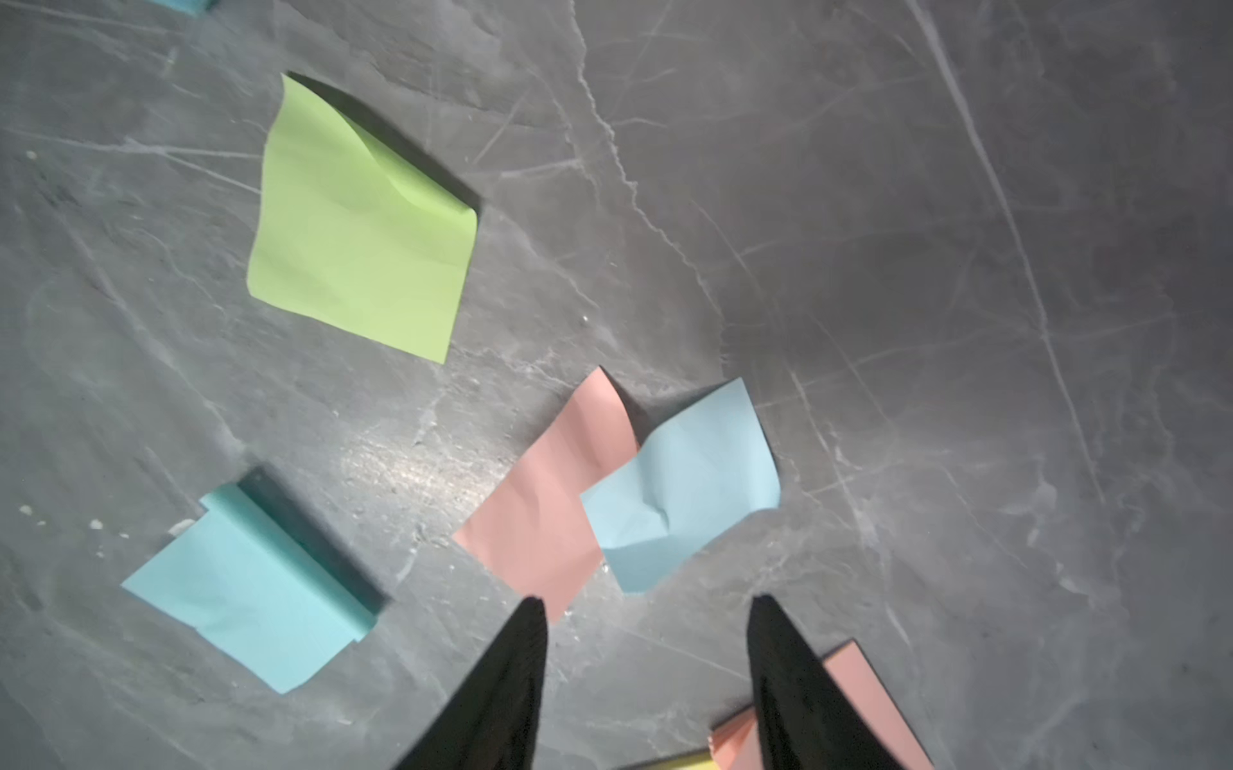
Q1. Would the left arm have the shorter reach to the green page at (366, 239), if arms stood at the photo's left and right edges?
A1. yes

Q2. Of the two ends of the x-interval covering the green page at (366, 239) and the blue page at (700, 477), which, left or right, is set by the green page at (366, 239)?
A2. left

Q3. Suppose the image is mirrored top-to-bottom; is the pink page at (528, 536) then positioned lower in it than the green page at (366, 239)?
A3. no

